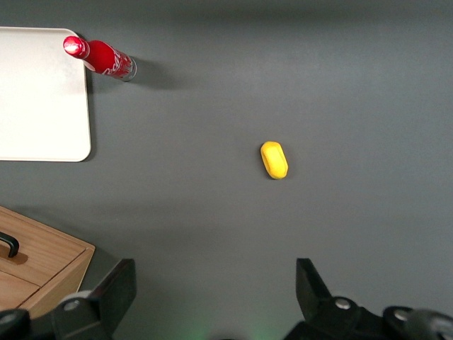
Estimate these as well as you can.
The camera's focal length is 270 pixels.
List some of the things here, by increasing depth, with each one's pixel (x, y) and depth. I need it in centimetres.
- red bottle: [98, 56], 41.8 cm
- wooden drawer box: [49, 264], 51.3 cm
- yellow object: [273, 156], 54.7 cm
- white tray: [44, 116], 57.2 cm

